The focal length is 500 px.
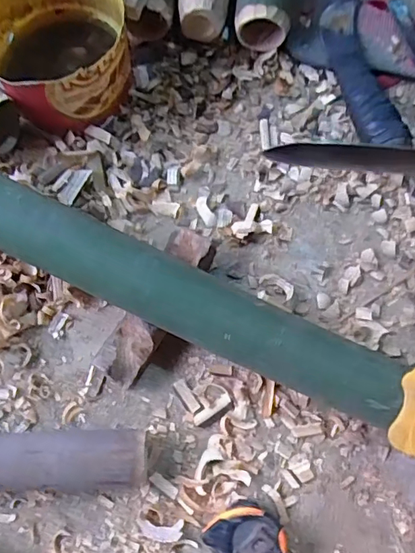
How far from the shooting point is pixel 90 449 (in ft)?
1.44

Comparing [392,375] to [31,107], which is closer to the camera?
[392,375]

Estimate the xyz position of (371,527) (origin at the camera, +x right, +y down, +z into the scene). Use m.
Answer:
(0.155, 0.237, 0.468)

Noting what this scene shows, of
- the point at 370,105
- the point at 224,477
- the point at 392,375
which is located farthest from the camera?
the point at 370,105

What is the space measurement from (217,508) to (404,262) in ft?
1.02

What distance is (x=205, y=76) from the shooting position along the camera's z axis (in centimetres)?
58.6

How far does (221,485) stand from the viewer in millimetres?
474

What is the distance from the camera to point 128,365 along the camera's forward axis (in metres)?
0.47

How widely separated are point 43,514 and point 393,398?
1.126 ft

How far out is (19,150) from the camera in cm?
54.8

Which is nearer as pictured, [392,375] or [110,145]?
[392,375]

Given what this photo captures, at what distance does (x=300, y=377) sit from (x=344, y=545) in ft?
0.57

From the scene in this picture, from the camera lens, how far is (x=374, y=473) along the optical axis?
0.48 metres

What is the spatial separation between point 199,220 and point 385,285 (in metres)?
0.21

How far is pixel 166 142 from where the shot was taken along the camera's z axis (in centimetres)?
55.9

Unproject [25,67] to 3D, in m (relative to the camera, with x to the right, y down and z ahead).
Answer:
(-0.211, -0.241, 0.577)

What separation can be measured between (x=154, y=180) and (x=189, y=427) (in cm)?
26.4

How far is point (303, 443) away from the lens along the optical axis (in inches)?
19.07

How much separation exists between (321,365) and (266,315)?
0.06 m

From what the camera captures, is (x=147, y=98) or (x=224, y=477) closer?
(x=224, y=477)

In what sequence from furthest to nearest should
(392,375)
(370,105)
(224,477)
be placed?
(370,105) > (224,477) > (392,375)

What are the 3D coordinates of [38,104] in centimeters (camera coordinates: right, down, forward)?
(-17.4, -17.7, 51.1)

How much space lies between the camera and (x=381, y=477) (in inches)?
18.87
